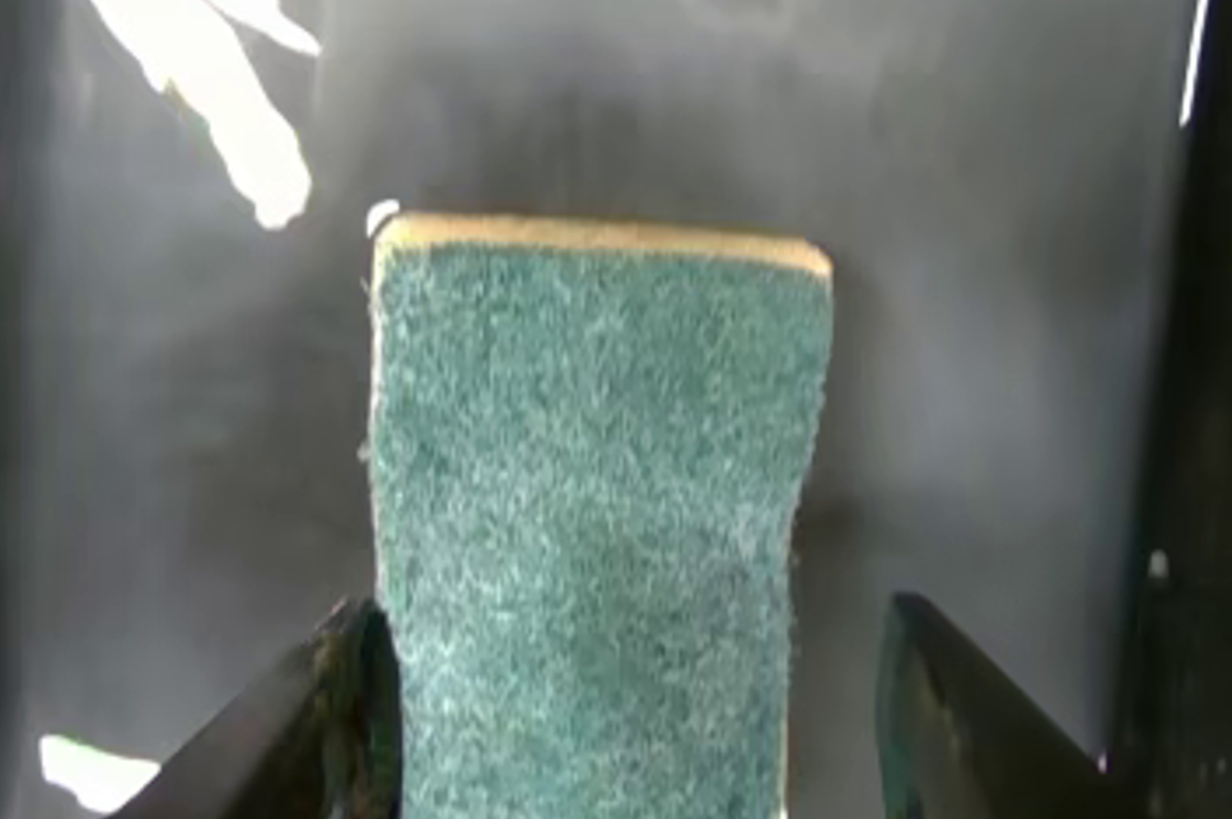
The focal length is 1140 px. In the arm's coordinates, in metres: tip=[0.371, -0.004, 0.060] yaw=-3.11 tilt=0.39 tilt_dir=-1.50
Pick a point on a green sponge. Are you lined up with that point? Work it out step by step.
Green sponge: pixel (603, 355)
Where the gripper would land: (638, 518)
Offset right in the image ≈ -0.003 m
Offset up in the image ≈ 0.020 m
Image right, in the arm's axes = (cos(yaw), sin(yaw)) = (cos(-3.11), sin(-3.11)) = (-1.000, -0.032)
Image up, in the arm's axes = (-sin(yaw), cos(yaw)) = (0.032, -1.000)
Move = offset right × image right + offset up × image up = -0.003 × (-1.000, -0.032) + 0.020 × (0.032, -1.000) = (0.004, -0.020) m
Target = tip + move = (0.371, -0.004) + (0.004, -0.020) = (0.375, -0.024) m
Length of the move = √(0.004² + (-0.020)²) = 0.02040 m
Lined up (within 0.02 m)? 0.02040 ≥ 0.02, so no
